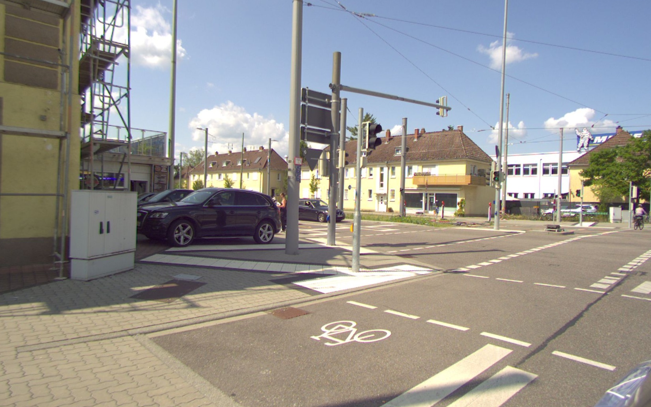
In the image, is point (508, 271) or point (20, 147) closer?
point (20, 147)

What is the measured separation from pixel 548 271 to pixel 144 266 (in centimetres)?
868

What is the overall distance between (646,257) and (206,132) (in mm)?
39117

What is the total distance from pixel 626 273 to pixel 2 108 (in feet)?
41.9

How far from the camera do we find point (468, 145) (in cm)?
4693

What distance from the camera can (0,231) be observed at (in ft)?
21.4

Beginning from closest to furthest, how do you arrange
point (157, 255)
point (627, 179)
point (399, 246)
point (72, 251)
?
point (72, 251), point (157, 255), point (399, 246), point (627, 179)

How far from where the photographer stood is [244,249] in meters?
10.6

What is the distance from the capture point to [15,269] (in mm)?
6386

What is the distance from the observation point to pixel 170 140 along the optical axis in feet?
61.2

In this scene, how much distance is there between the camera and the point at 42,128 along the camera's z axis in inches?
272

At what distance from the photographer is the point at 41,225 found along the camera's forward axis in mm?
6947

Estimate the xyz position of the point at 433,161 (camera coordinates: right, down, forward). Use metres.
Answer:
(12.67, -4.75, 47.11)

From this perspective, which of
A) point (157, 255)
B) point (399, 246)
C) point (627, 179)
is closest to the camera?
point (157, 255)

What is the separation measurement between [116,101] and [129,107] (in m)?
0.96

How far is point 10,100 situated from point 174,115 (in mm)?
12522

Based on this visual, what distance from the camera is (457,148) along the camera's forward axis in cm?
4726

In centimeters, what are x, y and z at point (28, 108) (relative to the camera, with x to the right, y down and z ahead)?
(-535, -165, 676)

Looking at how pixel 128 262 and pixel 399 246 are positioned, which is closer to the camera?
pixel 128 262

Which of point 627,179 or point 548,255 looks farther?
point 627,179

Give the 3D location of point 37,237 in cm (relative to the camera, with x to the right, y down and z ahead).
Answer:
(-526, 60, 691)

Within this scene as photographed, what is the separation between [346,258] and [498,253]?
5.11 meters

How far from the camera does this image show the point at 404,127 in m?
35.1
